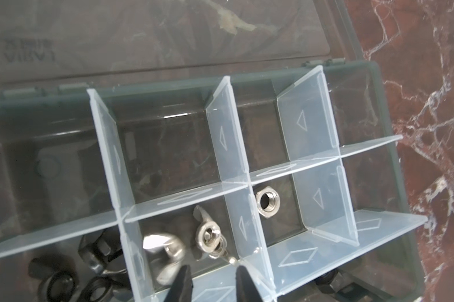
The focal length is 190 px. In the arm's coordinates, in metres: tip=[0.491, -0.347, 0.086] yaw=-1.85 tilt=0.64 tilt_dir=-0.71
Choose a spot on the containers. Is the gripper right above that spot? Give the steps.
Containers: at (315, 115)
Going straight down, the gripper lands at: (190, 243)
Gap right in the image ≈ 0.088 m
Gap up in the image ≈ 0.094 m
Image right, in the arm's axes = (cos(yaw), sin(yaw)) = (cos(-1.85), sin(-1.85)) = (-0.276, -0.961)
Image up, in the arm's axes = (-sin(yaw), cos(yaw)) = (0.961, -0.276)
Move = gap right × image right + gap up × image up = 0.088 × (-0.276, -0.961) + 0.094 × (0.961, -0.276) = (0.066, -0.111) m
Target = tip + move = (0.491, -0.347) + (0.066, -0.111) = (0.557, -0.458) m
Distance to move = √(0.066² + (-0.111)²) = 0.129 m
Lined up (within 0.02 m)? 0.129 ≥ 0.02, so no
